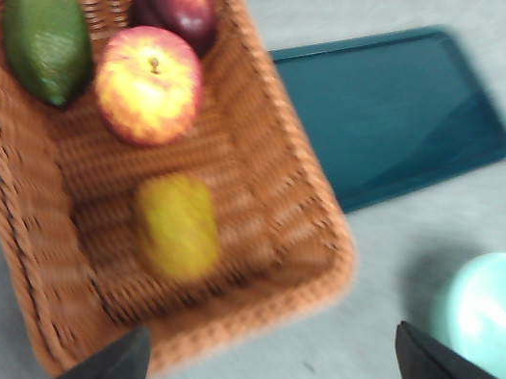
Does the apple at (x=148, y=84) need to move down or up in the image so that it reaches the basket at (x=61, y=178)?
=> down
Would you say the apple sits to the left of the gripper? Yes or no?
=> yes
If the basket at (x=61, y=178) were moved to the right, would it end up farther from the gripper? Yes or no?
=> no
